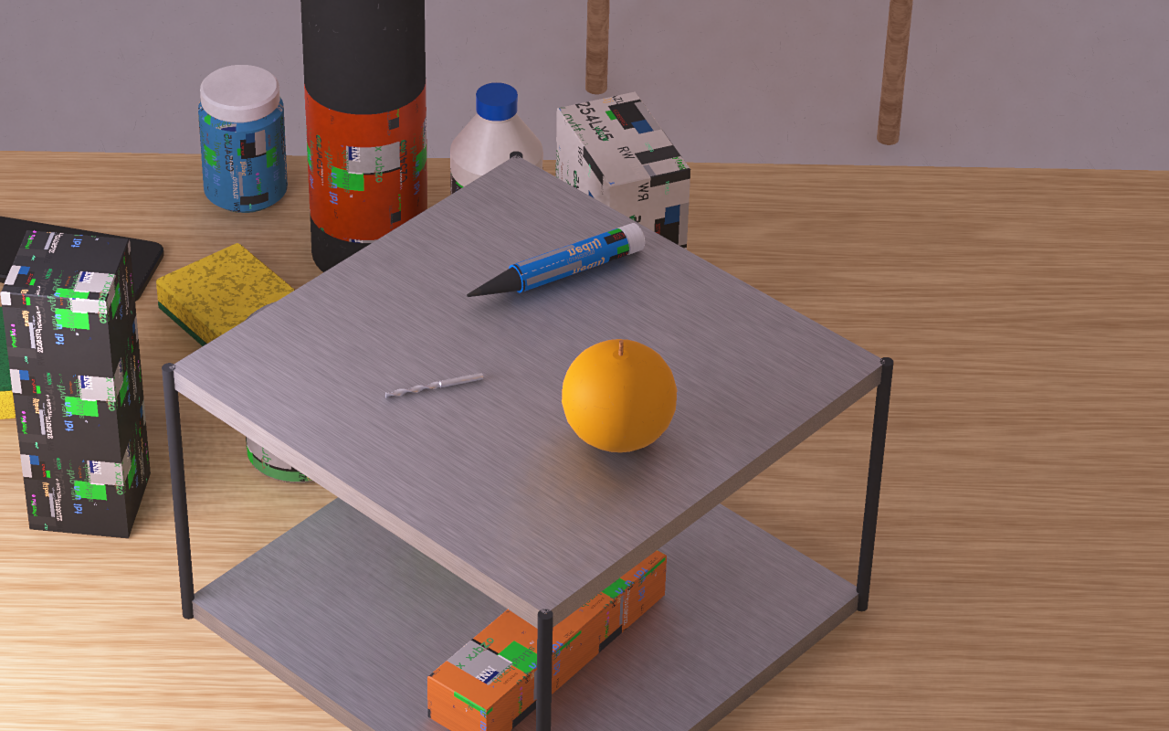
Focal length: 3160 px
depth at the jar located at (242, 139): 2.37 m
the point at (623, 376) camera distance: 1.85 m
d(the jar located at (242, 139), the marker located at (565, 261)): 0.45 m
